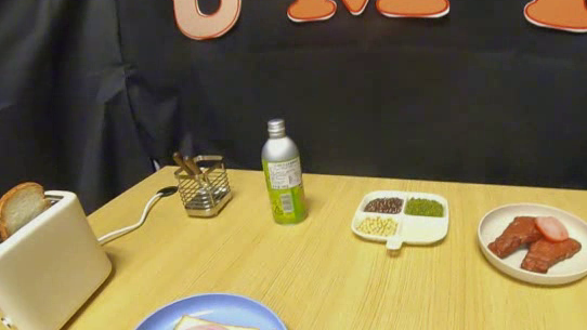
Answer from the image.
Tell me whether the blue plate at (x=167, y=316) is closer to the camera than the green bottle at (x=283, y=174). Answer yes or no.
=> Yes.
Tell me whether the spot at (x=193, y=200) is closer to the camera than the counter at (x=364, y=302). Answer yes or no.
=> No.
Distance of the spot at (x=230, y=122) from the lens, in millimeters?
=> 1019
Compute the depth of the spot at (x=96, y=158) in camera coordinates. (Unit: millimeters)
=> 1080
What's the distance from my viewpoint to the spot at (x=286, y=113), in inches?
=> 35.7
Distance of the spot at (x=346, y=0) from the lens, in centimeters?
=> 70.8
